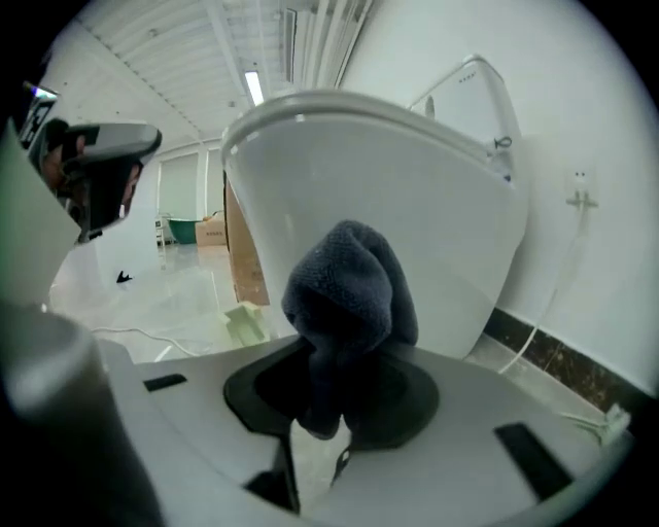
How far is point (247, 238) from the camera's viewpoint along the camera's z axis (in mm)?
507

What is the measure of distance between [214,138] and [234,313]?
16.382 ft

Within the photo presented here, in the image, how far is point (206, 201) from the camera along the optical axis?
331.9 centimetres

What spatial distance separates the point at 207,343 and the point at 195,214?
15.283ft

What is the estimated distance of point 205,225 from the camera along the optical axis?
93.24 inches

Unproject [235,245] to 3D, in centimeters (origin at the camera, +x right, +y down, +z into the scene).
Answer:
(-35.0, -5.0, 50.4)

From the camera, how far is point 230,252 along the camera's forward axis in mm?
515

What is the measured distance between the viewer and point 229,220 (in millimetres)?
482

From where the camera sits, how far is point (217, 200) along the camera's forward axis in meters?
3.389

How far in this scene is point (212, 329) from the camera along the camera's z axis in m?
0.396

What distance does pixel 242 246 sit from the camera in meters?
0.510

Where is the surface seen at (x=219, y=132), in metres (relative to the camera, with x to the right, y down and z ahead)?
(-2.838, -3.189, 2.730)

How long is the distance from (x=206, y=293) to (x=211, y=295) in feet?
0.185

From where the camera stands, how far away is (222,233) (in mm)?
2422

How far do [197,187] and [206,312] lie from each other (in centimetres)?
459.5

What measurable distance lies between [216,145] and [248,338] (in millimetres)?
5060

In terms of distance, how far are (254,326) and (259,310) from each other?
49 millimetres

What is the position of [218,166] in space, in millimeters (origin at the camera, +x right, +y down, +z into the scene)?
(-3003, -2450, 3195)
